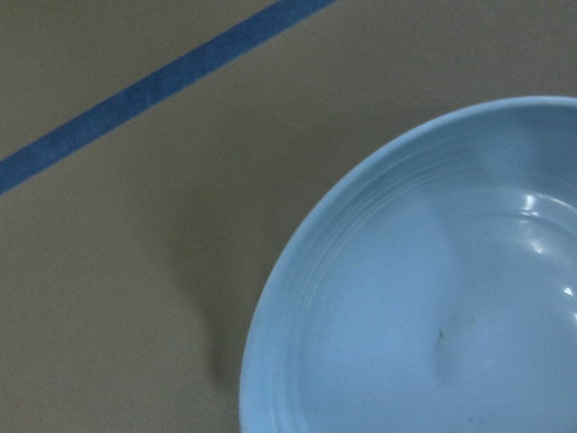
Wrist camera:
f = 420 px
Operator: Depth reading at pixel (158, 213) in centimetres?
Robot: 15.2 centimetres, roughly.
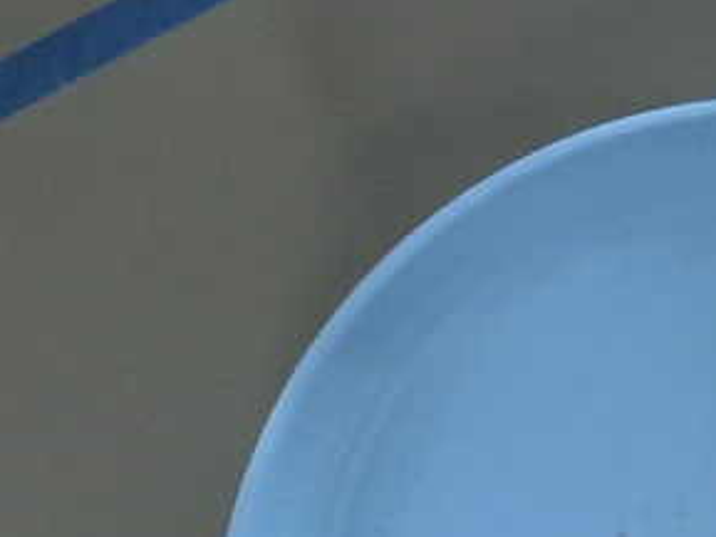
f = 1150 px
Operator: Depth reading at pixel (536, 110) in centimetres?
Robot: 22.2 centimetres, roughly.
